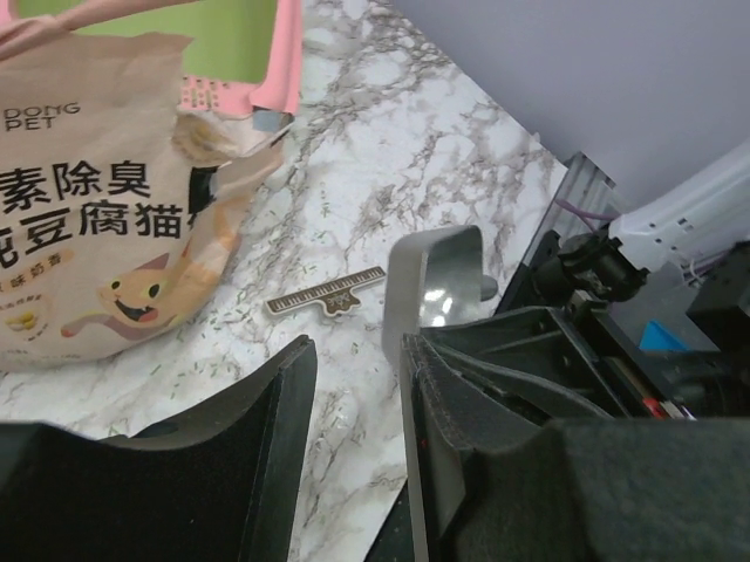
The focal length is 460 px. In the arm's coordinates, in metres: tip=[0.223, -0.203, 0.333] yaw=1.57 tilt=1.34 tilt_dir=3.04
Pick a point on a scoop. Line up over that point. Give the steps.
Scoop: pixel (440, 286)
Going straight down, the gripper lands at: (228, 446)
Gap right in the picture ≈ 0.078 m
Gap up in the picture ≈ 0.066 m
Picture right, in the arm's axes = (cos(yaw), sin(yaw)) = (cos(1.57), sin(1.57)) = (0.001, 1.000)
Picture up, in the arm's axes = (-sin(yaw), cos(yaw)) = (-1.000, 0.001)
Move = gap right * picture right + gap up * picture up = 0.078 * (0.001, 1.000) + 0.066 * (-1.000, 0.001) = (-0.066, 0.078) m
New position = tip + move = (0.223, -0.203) + (-0.066, 0.078) = (0.157, -0.125) m
Length of the move = sqrt((-0.066)^2 + 0.078^2) = 0.102 m
Lined up before moving (within 0.02 m)? 0.102 >= 0.02, so no
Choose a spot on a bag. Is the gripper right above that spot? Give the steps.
Bag: pixel (94, 235)
Going straight down, the gripper lands at: (228, 446)
Gap right in the picture ≈ -0.115 m
Gap up in the picture ≈ 0.104 m
Picture right, in the arm's axes = (cos(yaw), sin(yaw)) = (cos(1.57), sin(1.57)) = (0.001, 1.000)
Picture up, in the arm's axes = (-sin(yaw), cos(yaw)) = (-1.000, 0.001)
Move = gap right * picture right + gap up * picture up = -0.115 * (0.001, 1.000) + 0.104 * (-1.000, 0.001) = (-0.104, -0.115) m
New position = tip + move = (0.223, -0.203) + (-0.104, -0.115) = (0.119, -0.318) m
Length of the move = sqrt((-0.104)^2 + (-0.115)^2) = 0.155 m
Lined up (within 0.02 m)? 0.155 >= 0.02, so no
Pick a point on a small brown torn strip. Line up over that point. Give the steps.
Small brown torn strip: pixel (326, 292)
Going straight down, the gripper lands at: (228, 446)
Gap right in the picture ≈ 0.080 m
Gap up in the picture ≈ 0.160 m
Picture right, in the arm's axes = (cos(yaw), sin(yaw)) = (cos(1.57), sin(1.57)) = (0.001, 1.000)
Picture up, in the arm's axes = (-sin(yaw), cos(yaw)) = (-1.000, 0.001)
Move = gap right * picture right + gap up * picture up = 0.080 * (0.001, 1.000) + 0.160 * (-1.000, 0.001) = (-0.160, 0.080) m
New position = tip + move = (0.223, -0.203) + (-0.160, 0.080) = (0.063, -0.123) m
Length of the move = sqrt((-0.160)^2 + 0.080^2) = 0.179 m
Lined up before moving (within 0.02 m)? 0.179 >= 0.02, so no
